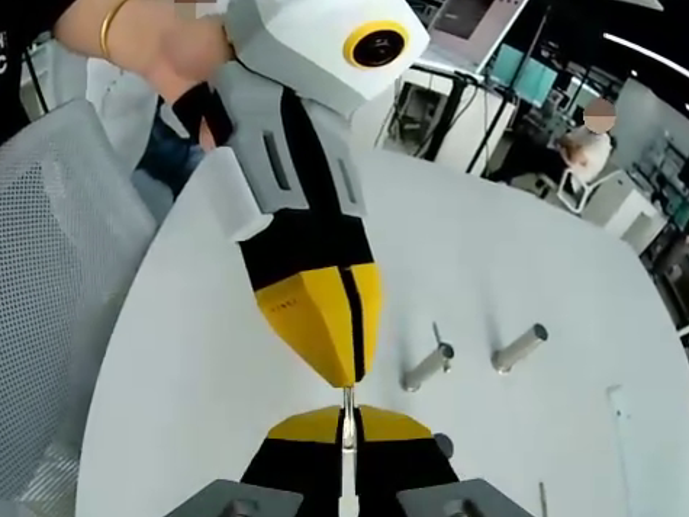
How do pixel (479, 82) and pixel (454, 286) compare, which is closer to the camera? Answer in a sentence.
From the camera's viewpoint, the closer of pixel (479, 82) and pixel (454, 286) is pixel (454, 286).
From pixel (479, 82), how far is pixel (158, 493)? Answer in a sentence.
Between pixel (479, 82) and pixel (158, 493), the distance is 0.714 m.
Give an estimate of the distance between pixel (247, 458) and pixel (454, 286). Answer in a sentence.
From pixel (247, 458) to pixel (454, 286) it is 0.268 m.
